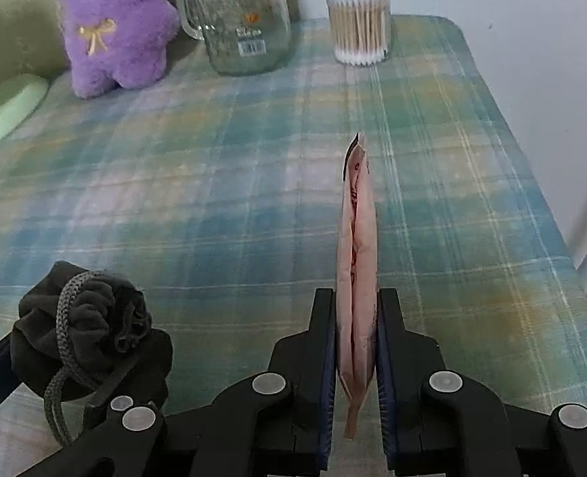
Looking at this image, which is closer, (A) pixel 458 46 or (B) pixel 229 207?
(B) pixel 229 207

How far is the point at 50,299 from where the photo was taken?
0.136 m

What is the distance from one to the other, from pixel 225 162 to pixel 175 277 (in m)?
0.095

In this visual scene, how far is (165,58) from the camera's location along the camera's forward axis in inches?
15.43

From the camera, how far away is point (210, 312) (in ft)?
0.683

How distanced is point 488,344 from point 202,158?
222 millimetres

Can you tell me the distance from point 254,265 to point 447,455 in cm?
16.7

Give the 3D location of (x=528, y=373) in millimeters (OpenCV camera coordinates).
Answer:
(100, 62, 156)

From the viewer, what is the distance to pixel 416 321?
0.185 m

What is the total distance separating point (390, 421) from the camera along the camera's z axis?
7.4 cm

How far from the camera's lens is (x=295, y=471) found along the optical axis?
2.81 inches

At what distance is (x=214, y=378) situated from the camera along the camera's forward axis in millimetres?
185

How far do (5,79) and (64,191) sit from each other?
38.3cm

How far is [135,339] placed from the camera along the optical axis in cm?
13.5

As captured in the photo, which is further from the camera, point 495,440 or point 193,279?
point 193,279

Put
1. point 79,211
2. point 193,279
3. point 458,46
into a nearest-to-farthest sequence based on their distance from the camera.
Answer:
point 193,279, point 79,211, point 458,46

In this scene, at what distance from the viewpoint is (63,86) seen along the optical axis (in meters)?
0.447

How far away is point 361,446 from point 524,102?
0.509 meters

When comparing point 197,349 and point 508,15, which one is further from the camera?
point 508,15

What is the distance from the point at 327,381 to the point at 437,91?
11.01 inches

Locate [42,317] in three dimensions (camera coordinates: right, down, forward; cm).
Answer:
(-9.6, 3.2, 13.6)

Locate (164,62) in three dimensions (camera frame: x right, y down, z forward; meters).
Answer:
(-0.139, -0.177, 0.392)

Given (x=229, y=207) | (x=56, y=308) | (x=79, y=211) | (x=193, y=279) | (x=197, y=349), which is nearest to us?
(x=56, y=308)
